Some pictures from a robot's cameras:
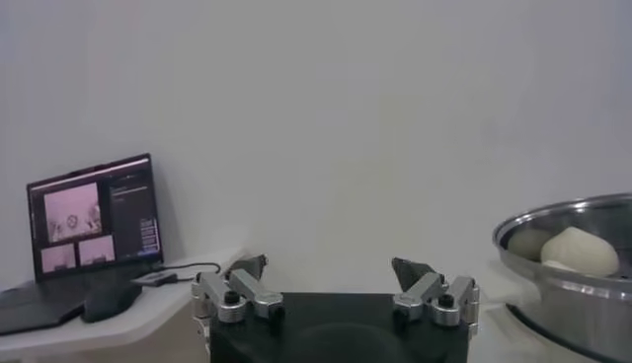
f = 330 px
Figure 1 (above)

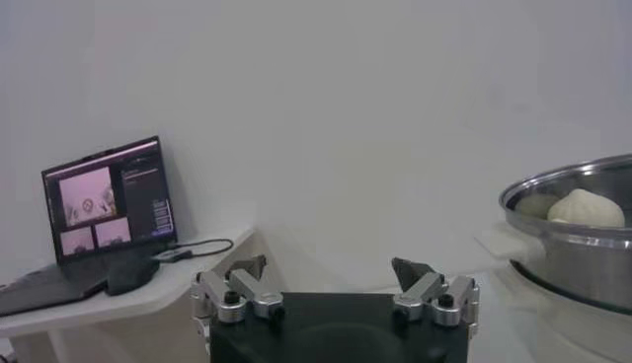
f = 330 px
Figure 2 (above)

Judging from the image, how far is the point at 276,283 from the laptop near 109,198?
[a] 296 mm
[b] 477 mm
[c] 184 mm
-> [b]
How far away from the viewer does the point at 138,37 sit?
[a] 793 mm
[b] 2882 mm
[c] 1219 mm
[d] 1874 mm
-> [a]
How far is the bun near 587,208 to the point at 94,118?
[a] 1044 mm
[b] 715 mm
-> [a]
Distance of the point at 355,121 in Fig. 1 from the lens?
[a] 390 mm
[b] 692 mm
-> [b]
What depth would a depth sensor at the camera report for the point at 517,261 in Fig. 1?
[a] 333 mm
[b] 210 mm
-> [a]
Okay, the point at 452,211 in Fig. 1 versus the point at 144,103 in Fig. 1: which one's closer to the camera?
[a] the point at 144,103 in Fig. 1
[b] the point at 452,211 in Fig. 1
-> [b]
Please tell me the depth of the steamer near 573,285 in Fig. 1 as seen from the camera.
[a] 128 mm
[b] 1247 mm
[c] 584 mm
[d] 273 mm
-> [d]
